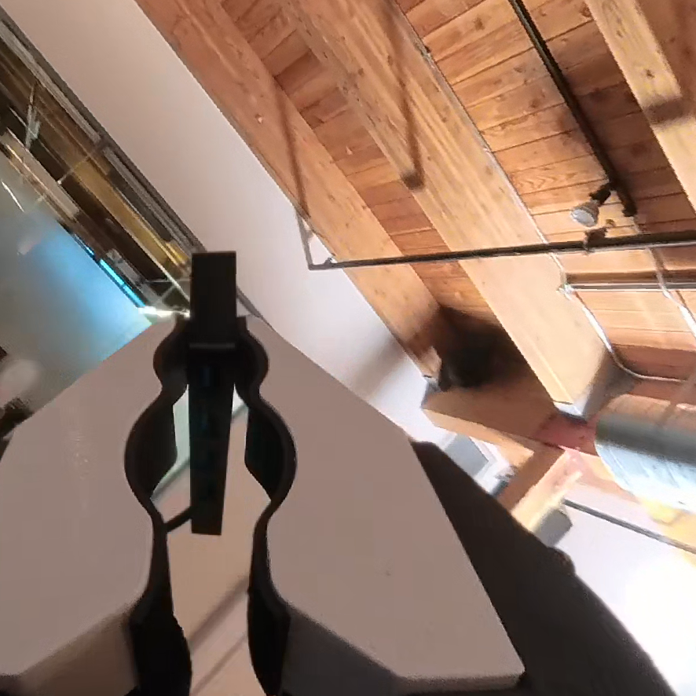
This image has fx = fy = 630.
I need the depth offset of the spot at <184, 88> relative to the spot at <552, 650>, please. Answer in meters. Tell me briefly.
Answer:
About 3.74m further away.
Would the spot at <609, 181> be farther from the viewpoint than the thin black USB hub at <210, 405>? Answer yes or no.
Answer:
Yes
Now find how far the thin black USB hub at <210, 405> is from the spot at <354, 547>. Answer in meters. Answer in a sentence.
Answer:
I get 0.07m.
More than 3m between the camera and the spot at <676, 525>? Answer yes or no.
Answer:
Yes
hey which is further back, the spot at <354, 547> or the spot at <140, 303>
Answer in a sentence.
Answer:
It would be the spot at <140, 303>.
